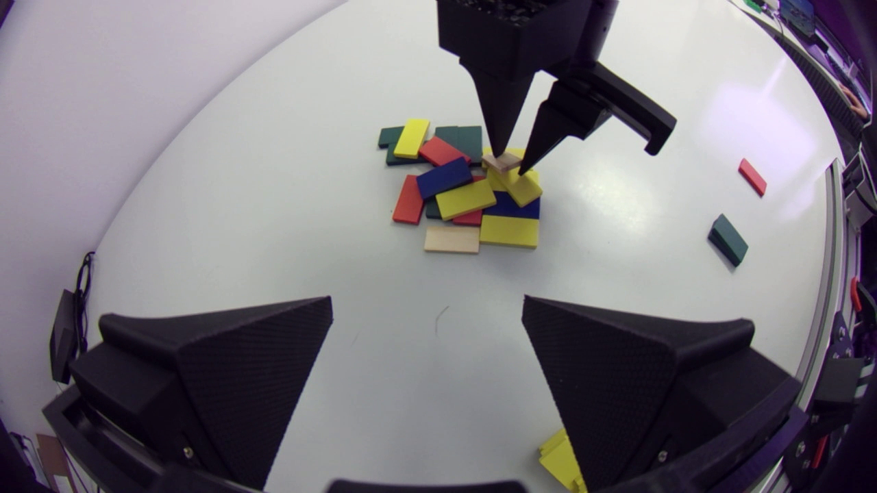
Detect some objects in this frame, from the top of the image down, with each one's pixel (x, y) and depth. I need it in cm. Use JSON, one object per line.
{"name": "dark green wooden block", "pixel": [449, 134], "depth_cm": 26.8}
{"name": "yellow wooden block", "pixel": [412, 136], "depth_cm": 26.8}
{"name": "dark green wooden block", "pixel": [388, 136], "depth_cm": 28.3}
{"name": "dark green wooden block", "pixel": [469, 139], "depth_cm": 26.2}
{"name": "red wooden block", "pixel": [436, 150], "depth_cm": 25.6}
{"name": "blue wooden block", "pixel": [455, 173], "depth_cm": 23.6}
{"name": "yellow wooden block", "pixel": [525, 189], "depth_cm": 22.5}
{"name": "yellow wooden block", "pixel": [471, 197], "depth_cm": 23.1}
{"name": "blue wooden block", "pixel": [505, 206], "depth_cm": 22.7}
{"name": "red wooden block", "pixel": [409, 207], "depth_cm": 24.4}
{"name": "red wooden block", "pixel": [474, 218], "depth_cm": 22.8}
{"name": "yellow wooden block", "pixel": [497, 230], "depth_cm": 22.1}
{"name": "yellow wooden block", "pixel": [438, 239], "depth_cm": 22.9}
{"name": "yellow wooden block", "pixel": [560, 461], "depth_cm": 12.9}

